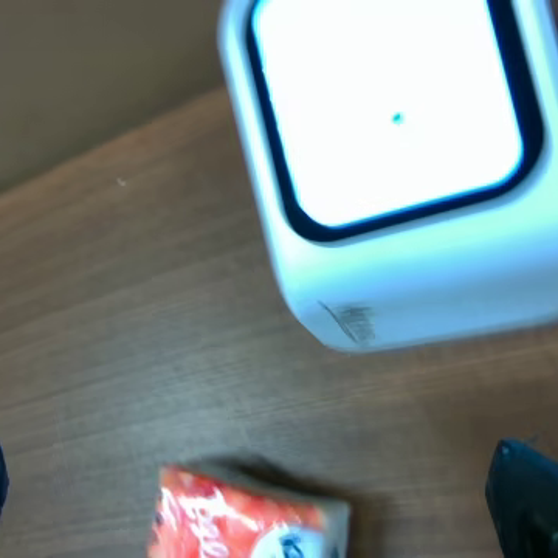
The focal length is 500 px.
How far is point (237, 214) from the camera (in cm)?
24.8
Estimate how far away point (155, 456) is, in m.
0.23
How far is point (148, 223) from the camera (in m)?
0.27
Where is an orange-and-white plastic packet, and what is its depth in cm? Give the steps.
Pixel: (228, 516)
Endpoints: (158, 512), (347, 512)
Size in pixels = 347 - 158 = 189 px
Actual size: about 7.1 cm
Distance from the camera = focal length * actual size / size in pixels = 500 * 7.1 / 189 = 18.8 cm
